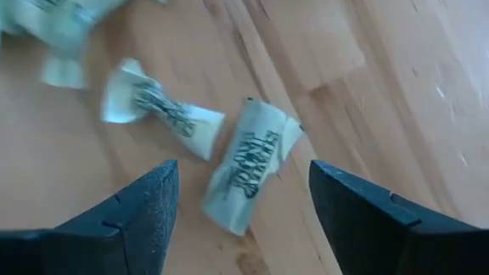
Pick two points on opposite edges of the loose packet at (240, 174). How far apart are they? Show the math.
Real size ≈ 6.0 cm
Endpoints: (214, 220), (278, 109)
Size in the image = √((278 − 214)² + (220 − 109)²) = 128 px
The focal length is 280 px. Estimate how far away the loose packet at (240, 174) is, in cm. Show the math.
Depth = focal length × real size ÷ size in the image = 280 × 6.0 ÷ 128 = 13.1 cm
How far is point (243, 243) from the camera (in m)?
0.131
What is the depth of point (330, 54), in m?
0.138
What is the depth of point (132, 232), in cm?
6.4
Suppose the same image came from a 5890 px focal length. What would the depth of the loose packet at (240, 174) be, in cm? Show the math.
Depth = focal length × real size ÷ size in the image = 5890 × 6.0 ÷ 128 = 276.1 cm
